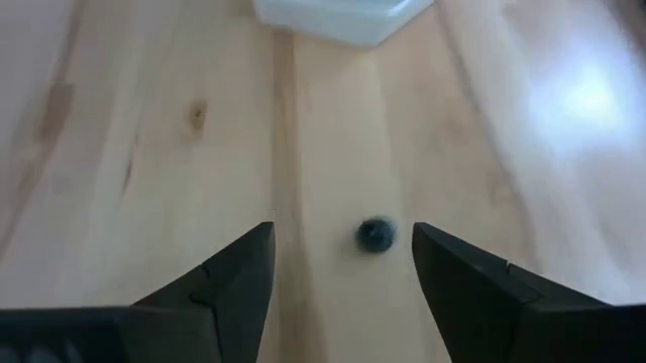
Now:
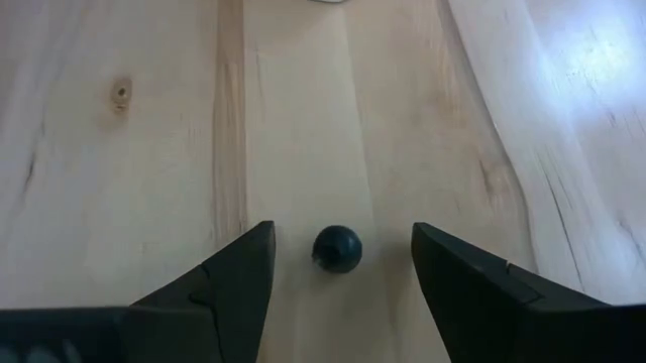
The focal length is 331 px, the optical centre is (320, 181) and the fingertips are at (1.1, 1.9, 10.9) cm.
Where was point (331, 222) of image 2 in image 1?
[369, 216]
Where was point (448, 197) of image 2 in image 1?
[461, 201]
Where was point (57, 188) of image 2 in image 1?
[149, 188]
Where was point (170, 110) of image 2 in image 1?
[237, 129]
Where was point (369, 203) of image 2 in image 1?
[397, 203]
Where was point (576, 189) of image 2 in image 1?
[566, 201]
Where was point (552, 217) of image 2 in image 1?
[550, 221]
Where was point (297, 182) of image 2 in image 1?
[340, 184]
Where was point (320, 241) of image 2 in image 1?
[361, 230]
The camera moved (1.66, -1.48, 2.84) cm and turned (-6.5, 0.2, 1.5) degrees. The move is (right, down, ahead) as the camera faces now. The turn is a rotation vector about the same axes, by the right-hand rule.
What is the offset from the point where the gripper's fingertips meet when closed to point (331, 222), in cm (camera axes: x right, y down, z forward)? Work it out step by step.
Same point in image 1: (369, 216)
Lens distortion: small
With the camera's turn undone = (369, 216) rotated by (6.5, -0.2, -1.5) degrees = (368, 177)
Shift in y = 177 - 222 = -45 px
Pixels from centre = 177 - 181 = -4 px
Depth = (focal length * move down - pixels from centre * move ahead) / shift = (331 * (-1.48) - (-4) * 2.84) / (-45) = (-489.88 - (-11.36)) / (-45) = -478.52 / (-45) = 10.6 cm
Right of the camera = (x - centre x) * depth / focal length = (331 - 320) * 10.6 / 331 = 0.4 cm
Down from the camera = (y - centre y) * depth / focal length = (222 - 181) * 10.6 / 331 = 1.3 cm
Offset = (right, down, depth) - fingertips = (0.4, 1.3, 10.6) - (1.1, 1.9, 10.9) = (-0.7, -0.6, -0.3) cm
Between the fingers? yes
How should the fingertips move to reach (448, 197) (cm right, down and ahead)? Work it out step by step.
Same point in image 1: (461, 201)
Lens distortion: small
With the camera's turn undone = (461, 201) rotated by (6.5, -0.2, -1.5) degrees = (460, 160)
Shift in y = 160 - 197 = -37 px
Pixels from centre = 160 - 181 = -21 px
Depth = (focal length * move down - pixels from centre * move ahead) / shift = (331 * (-1.48) - (-21) * 2.84) / (-37) = (-489.88 - (-59.64)) / (-37) = -430.24 / (-37) = 11.6 cm
Right of the camera = (x - centre x) * depth / focal length = (448 - 320) * 11.6 / 331 = 4.5 cm
Down from the camera = (y - centre y) * depth / focal length = (197 - 181) * 11.6 / 331 = 0.6 cm
Offset = (right, down, depth) - fingertips = (4.5, 0.6, 11.6) - (1.1, 1.9, 10.9) = (3.4, -1.3, 0.7) cm
Between the fingers? maybe
